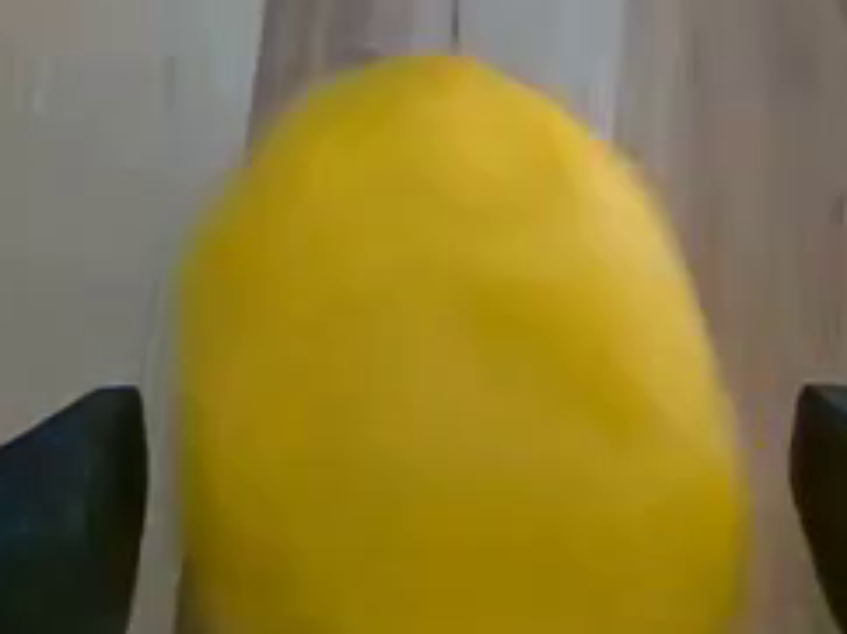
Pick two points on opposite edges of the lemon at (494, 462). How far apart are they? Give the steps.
Actual size ≈ 5.2 cm
Edge pixels: (180, 471), (736, 456)
Size in pixels = √((736 − 180)² + (471 − 456)²) = 556 px
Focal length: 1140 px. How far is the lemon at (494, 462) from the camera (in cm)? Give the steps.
Depth = focal length × actual size ÷ size in pixels = 1140 × 5.2 ÷ 556 = 10.7 cm
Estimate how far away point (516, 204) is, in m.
0.10
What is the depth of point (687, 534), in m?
0.10
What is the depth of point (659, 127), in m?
0.14
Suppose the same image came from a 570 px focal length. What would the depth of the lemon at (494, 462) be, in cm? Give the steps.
Depth = focal length × actual size ÷ size in pixels = 570 × 5.2 ÷ 556 = 5.3 cm
